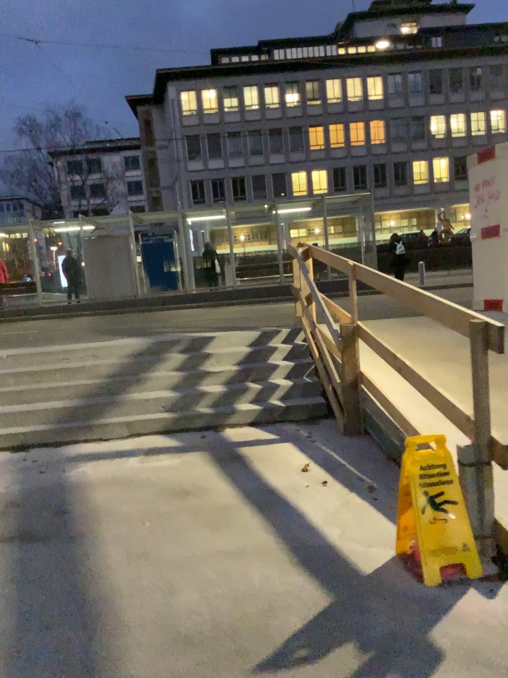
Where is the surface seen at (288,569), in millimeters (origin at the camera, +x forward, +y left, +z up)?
(2730, -173, -1158)

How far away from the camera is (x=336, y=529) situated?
10.3 feet

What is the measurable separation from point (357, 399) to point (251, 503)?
163 cm

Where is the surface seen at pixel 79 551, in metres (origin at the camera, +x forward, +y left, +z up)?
(3.14, 0.97, -1.23)

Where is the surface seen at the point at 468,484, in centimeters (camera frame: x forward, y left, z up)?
(266, -102, -73)

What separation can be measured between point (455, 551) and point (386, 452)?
70.5 inches

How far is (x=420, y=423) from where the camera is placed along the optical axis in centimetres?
407

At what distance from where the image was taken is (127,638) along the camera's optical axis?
229 centimetres

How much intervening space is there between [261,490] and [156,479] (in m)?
0.89

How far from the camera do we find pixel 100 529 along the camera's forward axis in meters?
3.41

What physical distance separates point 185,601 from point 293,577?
1.69 feet

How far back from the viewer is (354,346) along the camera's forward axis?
486cm

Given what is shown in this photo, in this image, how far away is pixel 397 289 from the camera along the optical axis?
3521 mm

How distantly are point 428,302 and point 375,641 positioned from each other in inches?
70.0

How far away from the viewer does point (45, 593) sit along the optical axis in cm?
270

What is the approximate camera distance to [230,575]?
2727mm

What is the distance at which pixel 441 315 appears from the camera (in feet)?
9.63
